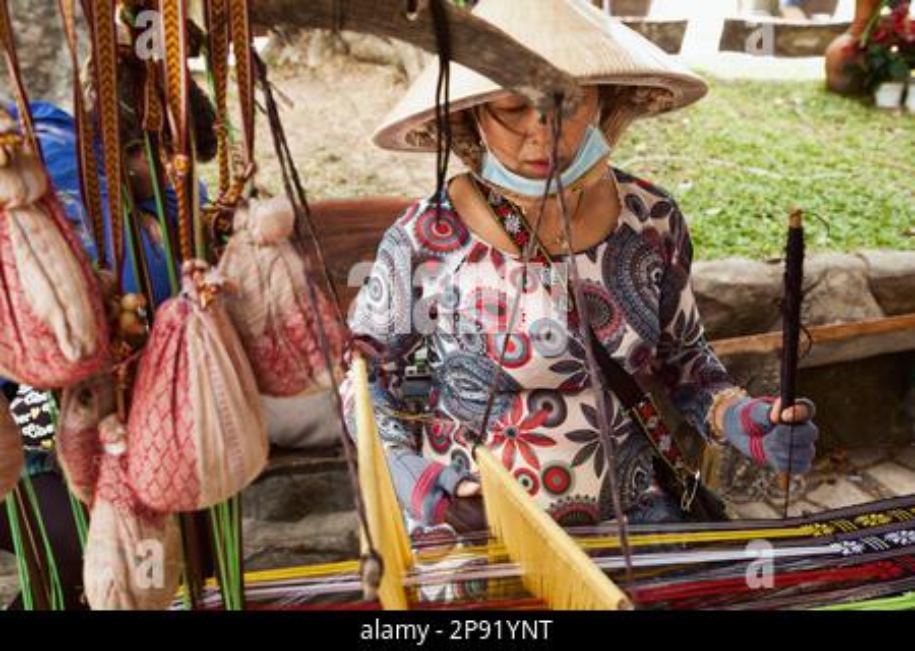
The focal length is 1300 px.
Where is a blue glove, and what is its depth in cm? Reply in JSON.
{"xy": [771, 436], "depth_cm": 168.7}
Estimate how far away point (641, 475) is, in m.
1.791
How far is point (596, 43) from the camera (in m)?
1.649
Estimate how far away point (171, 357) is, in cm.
108.7
